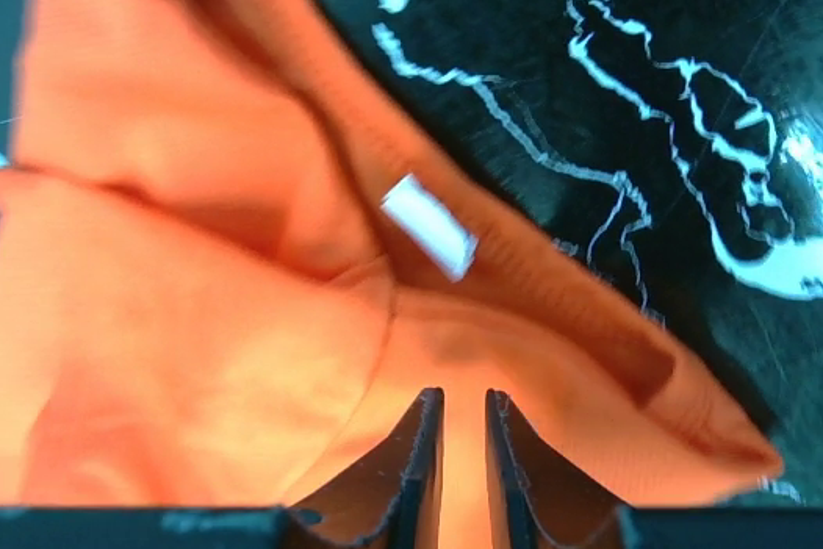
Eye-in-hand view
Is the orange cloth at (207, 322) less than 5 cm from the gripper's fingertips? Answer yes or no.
no

